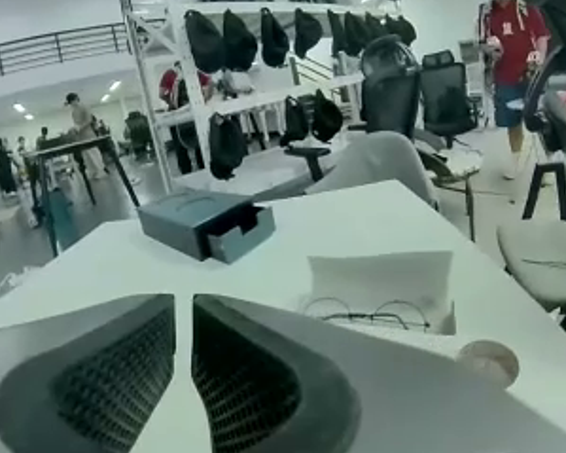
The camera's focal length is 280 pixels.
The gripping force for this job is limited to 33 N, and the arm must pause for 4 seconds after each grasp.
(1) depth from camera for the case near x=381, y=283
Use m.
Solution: Approx. 0.359 m.
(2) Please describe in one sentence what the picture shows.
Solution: The picture shows two dark, textured gripper fingers over a white table holding a dark box with a partly open drawer, a pair of glasses and a small round object, with chairs, a rack of hanging black bags and several people in the room behind.
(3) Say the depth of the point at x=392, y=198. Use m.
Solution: Approx. 0.625 m.
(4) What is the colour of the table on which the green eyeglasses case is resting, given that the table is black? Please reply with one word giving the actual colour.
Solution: White
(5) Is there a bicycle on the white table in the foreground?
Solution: No, there is not.
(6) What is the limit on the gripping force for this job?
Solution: 33 N
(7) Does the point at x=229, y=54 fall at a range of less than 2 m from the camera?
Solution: Yes.
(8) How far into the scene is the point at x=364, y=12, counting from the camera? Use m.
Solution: Approx. 1.556 m.
